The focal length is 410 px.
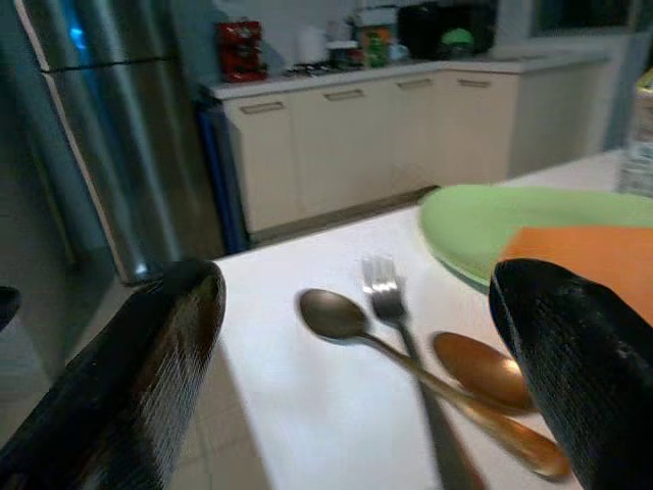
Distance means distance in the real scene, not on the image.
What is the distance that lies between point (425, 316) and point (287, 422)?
0.118m

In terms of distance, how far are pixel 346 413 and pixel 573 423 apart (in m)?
0.164

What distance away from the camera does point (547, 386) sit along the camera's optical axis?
0.255 feet

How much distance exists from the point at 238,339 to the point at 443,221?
0.227 meters

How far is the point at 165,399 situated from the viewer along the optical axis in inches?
2.71

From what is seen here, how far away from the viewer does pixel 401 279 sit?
1.075 ft

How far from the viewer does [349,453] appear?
0.198 meters

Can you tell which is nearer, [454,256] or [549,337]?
[549,337]

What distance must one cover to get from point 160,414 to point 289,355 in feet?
0.663

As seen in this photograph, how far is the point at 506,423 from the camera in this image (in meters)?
0.204

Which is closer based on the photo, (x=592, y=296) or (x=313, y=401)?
(x=592, y=296)

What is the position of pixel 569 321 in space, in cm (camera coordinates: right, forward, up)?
(4.2, 7.0, -1.4)

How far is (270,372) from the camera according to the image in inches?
9.95

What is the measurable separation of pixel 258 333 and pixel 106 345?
0.227 m

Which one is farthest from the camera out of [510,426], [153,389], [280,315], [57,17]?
[57,17]

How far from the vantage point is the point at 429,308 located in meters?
0.291

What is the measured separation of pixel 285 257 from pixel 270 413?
0.565 feet

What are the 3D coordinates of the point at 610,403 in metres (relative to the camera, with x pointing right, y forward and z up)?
(0.043, 0.062, -0.024)

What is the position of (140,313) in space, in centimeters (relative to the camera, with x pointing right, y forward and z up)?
(-3.2, 7.2, -1.3)

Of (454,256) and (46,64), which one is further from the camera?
(46,64)

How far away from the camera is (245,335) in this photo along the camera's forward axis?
286 millimetres

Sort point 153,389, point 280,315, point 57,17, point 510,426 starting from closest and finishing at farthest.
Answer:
point 153,389
point 510,426
point 280,315
point 57,17

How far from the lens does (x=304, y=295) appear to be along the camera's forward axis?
0.317 m
